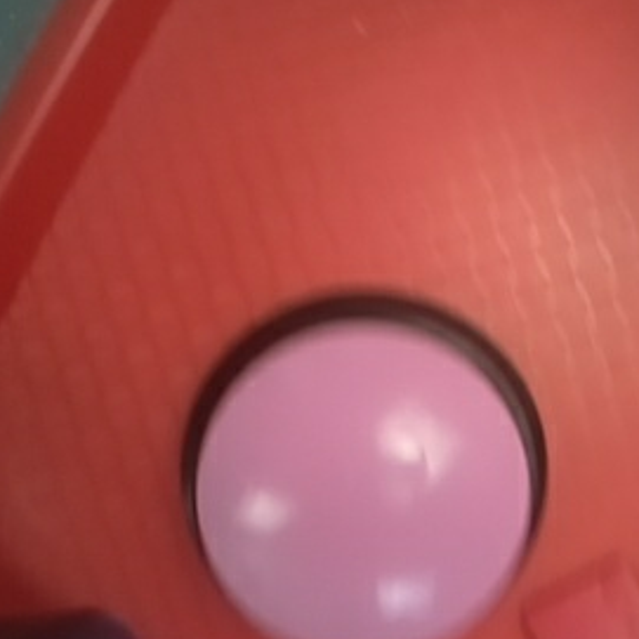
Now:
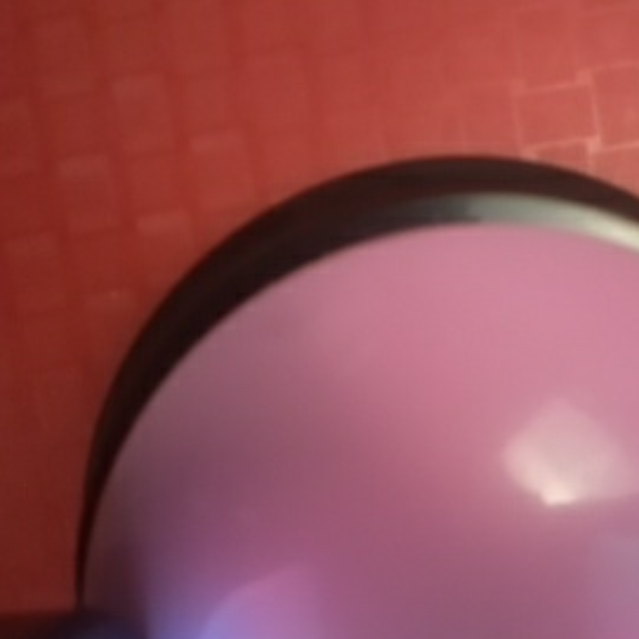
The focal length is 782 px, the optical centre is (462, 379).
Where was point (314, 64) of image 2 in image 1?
[269, 251]
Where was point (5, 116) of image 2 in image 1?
[121, 291]
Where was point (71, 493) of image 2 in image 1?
[171, 472]
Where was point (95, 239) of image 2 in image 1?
[172, 346]
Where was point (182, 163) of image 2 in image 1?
[211, 305]
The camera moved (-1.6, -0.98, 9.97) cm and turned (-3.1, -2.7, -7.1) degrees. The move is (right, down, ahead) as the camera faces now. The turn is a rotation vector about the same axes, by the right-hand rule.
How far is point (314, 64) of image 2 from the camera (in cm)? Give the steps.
Same point in image 1: (269, 251)
Lens distortion: small
With the camera's turn undone = (269, 251) rotated by (3.1, 2.7, 7.1) degrees = (326, 188)
Parallax in y = 188 - 64 = 124 px
Pixels from centre = 188 - 379 = -191 px
Depth = (focal length * move down - pixels from centre * move ahead) / parallax = (782 * (-0.98) - (-191) * 9.97) / 124 = (-766.36 - (-1904.27)) / 124 = 1137.91 / 124 = 9.2 cm
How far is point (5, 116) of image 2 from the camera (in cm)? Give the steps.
Same point in image 1: (121, 291)
Lens distortion: too large to triangulate
Depth ≈ 8.8 cm
